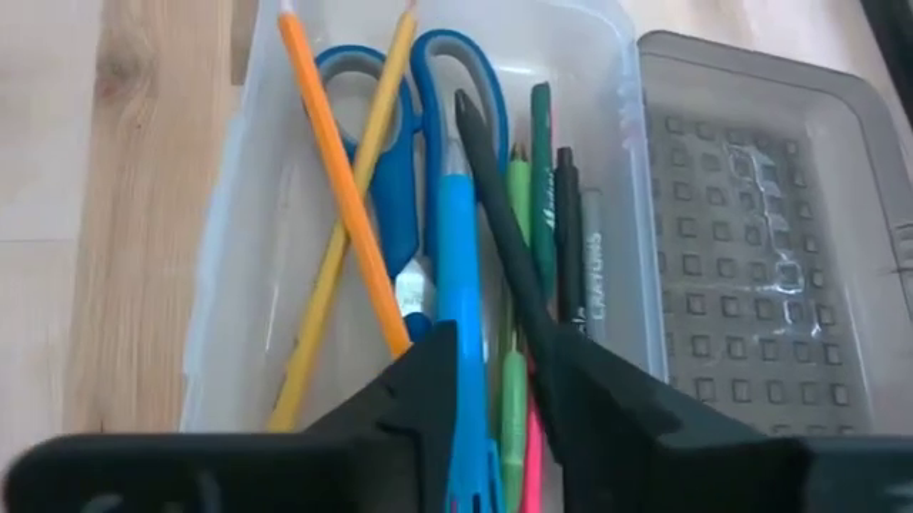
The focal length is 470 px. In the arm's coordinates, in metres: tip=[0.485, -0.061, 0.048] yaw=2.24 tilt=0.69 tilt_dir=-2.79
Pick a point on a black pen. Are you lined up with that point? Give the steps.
Black pen: at (498, 214)
Where the gripper would land if lowered vertically: (468, 351)
Offset right in the picture ≈ 0.011 m
Offset up in the picture ≈ 0.046 m
Picture right, in the arm's axes = (cos(yaw), sin(yaw)) = (cos(2.24), sin(2.24)) = (-0.620, 0.784)
Picture up, in the arm's axes = (-sin(yaw), cos(yaw)) = (-0.784, -0.620)
Move = offset right · picture right + offset up · picture up = 0.011 · (-0.620, 0.784) + 0.046 · (-0.784, -0.620) = (-0.043, -0.020) m
Target = tip + move = (0.485, -0.061) + (-0.043, -0.020) = (0.442, -0.081) m
Distance to move = √((-0.043)² + (-0.020)²) = 0.047 m
Lined up (within 0.02 m)? 0.047 ≥ 0.02, so no
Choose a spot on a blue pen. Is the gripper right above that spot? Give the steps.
Blue pen: at (457, 271)
Where the gripper would land if lowered vertically: (468, 351)
Offset right in the picture ≈ -0.004 m
Offset up in the picture ≈ 0.024 m
Picture right, in the arm's axes = (cos(yaw), sin(yaw)) = (cos(2.24), sin(2.24)) = (-0.620, 0.784)
Picture up, in the arm's axes = (-sin(yaw), cos(yaw)) = (-0.784, -0.620)
Move = offset right · picture right + offset up · picture up = -0.004 · (-0.620, 0.784) + 0.024 · (-0.784, -0.620) = (-0.016, -0.018) m
Target = tip + move = (0.485, -0.061) + (-0.016, -0.018) = (0.469, -0.079) m
Distance to move = √((-0.016)² + (-0.018)²) = 0.024 m
Lined up (within 0.02 m)? 0.024 ≥ 0.02, so no
